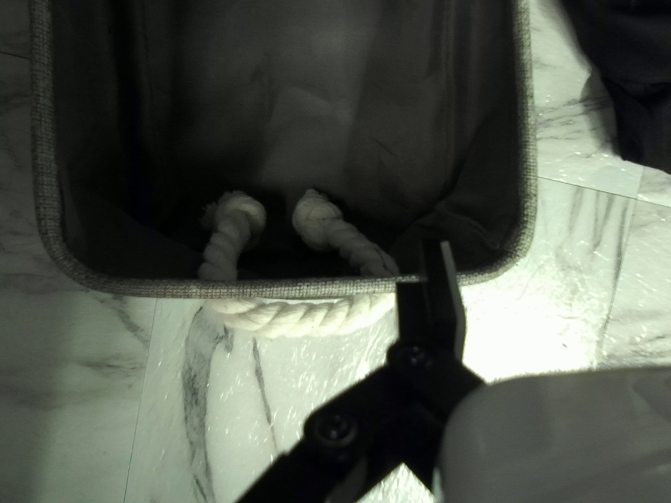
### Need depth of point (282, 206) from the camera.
12.5 inches.

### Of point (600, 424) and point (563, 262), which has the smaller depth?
Point (600, 424).

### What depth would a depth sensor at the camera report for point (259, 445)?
13.2 inches.

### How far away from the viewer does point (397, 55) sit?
12.5 inches.

